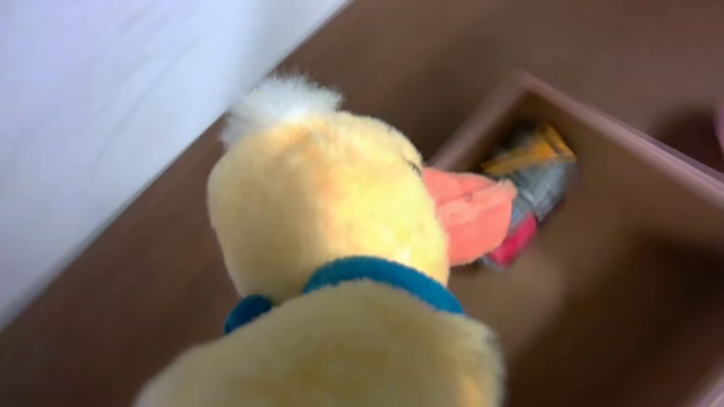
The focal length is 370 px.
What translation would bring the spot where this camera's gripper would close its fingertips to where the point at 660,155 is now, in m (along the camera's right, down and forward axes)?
(0.176, -0.063, 0.120)

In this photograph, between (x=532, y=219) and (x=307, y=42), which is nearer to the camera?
(x=532, y=219)

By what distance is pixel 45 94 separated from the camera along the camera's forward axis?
12.92 inches

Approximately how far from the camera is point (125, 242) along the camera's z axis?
44.8 cm

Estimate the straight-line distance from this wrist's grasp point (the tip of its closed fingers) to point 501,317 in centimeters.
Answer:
24.2

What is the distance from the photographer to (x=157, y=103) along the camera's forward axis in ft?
1.32

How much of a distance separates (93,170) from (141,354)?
21.0cm

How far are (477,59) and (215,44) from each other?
0.930 feet

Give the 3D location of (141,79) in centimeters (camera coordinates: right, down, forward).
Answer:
(-22.8, -12.8, 37.4)

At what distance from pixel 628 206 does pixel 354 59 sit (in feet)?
1.03

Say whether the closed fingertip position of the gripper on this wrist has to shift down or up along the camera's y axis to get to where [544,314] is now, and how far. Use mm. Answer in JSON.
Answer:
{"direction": "down", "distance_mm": 54}

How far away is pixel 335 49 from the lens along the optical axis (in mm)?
443

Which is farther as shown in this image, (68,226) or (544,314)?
(68,226)

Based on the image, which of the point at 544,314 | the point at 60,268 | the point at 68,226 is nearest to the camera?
the point at 544,314

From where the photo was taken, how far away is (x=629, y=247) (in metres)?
0.29

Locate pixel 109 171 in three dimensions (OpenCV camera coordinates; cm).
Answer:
(-29.3, -3.8, 41.9)

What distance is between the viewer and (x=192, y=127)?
1.488ft

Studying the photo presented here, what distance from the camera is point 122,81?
1.193 ft

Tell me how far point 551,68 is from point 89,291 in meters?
0.57

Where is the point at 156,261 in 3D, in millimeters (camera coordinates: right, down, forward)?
(-241, 67, 426)

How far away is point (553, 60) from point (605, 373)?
0.28 meters

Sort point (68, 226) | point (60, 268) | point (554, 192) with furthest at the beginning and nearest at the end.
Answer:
point (60, 268)
point (68, 226)
point (554, 192)

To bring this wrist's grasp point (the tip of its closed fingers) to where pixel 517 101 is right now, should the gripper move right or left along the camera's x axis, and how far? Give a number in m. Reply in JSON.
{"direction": "right", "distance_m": 0.112}

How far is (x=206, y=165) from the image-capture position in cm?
44.8

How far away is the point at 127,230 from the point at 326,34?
1.140 ft

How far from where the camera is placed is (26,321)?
0.46m

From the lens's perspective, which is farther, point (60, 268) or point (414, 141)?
point (60, 268)
